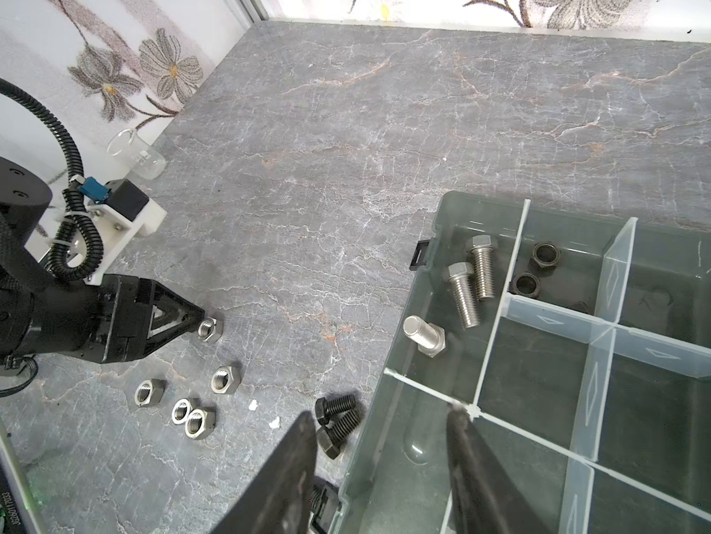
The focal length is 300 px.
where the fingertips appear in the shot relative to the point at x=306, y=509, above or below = above
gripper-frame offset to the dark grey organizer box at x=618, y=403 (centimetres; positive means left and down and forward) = [-16.6, 8.7, 8.2]
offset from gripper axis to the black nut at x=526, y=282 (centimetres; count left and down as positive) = [-12.5, 4.0]
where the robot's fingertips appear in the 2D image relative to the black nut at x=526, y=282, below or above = below
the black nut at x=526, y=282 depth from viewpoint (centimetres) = 25.0
